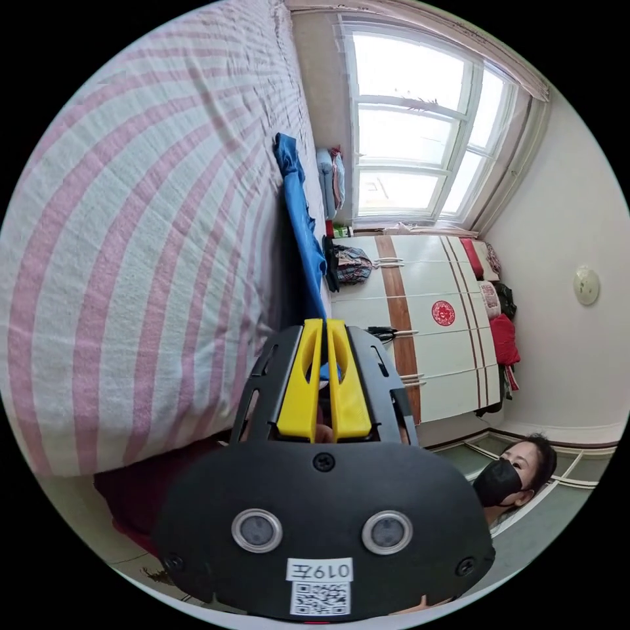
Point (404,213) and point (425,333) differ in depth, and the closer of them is point (425,333).
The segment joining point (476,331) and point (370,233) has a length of 272 cm.
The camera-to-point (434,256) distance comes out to 292 cm.
